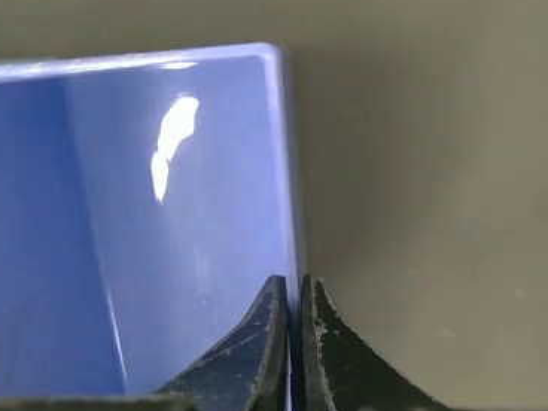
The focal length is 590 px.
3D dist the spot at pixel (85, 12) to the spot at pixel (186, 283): 9 cm
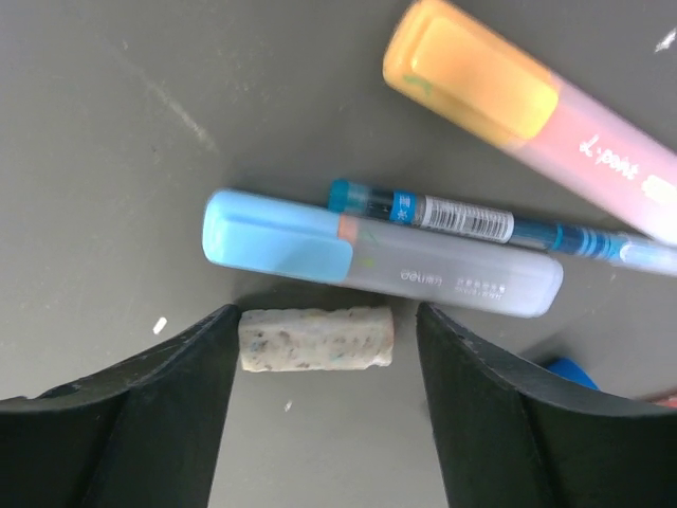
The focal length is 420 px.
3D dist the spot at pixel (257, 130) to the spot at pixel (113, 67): 4 cm
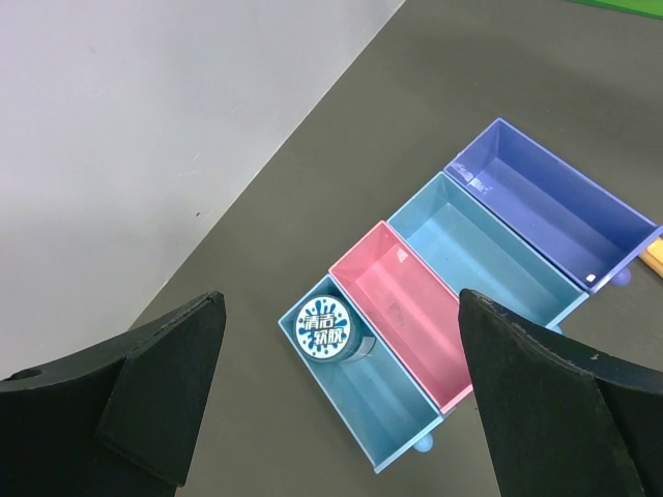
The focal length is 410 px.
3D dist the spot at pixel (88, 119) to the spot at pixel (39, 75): 5 cm
